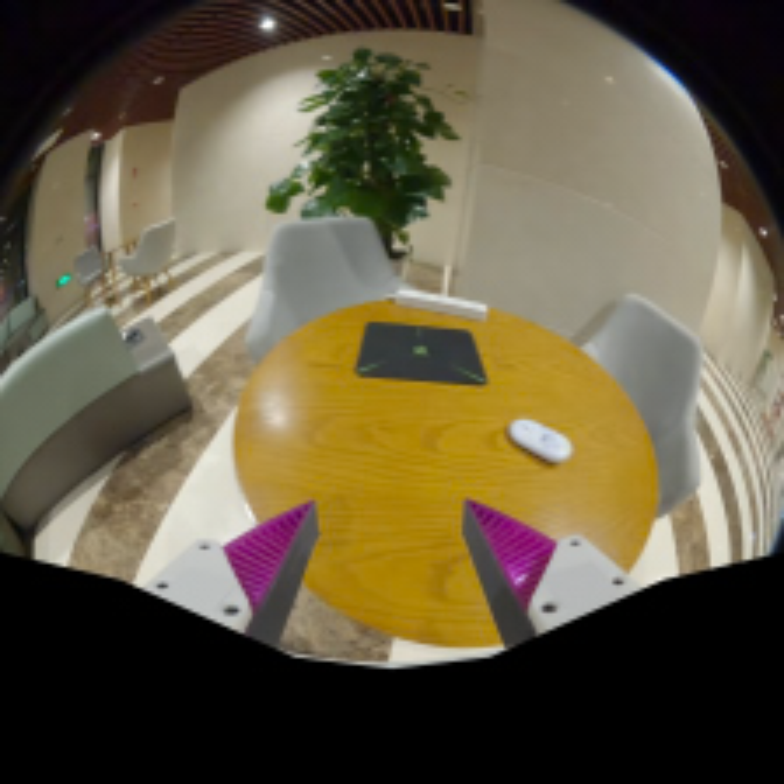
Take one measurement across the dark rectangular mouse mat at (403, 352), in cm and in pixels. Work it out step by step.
Physical span ≈ 24.4 cm
Edge pixels: (360, 348), (479, 359)
Apparent span = √((479 - 360)² + (359 - 348)²) = 120 px
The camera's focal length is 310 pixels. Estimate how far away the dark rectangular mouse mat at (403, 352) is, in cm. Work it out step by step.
Depth = focal length × physical span / apparent span = 310 × 24.4 / 120 = 63.0 cm
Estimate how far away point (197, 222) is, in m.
3.561
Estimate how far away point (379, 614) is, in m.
0.251
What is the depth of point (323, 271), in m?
1.234
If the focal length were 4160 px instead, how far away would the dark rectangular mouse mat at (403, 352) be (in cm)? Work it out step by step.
Depth = focal length × physical span / apparent span = 4160 × 24.4 / 120 = 845.9 cm
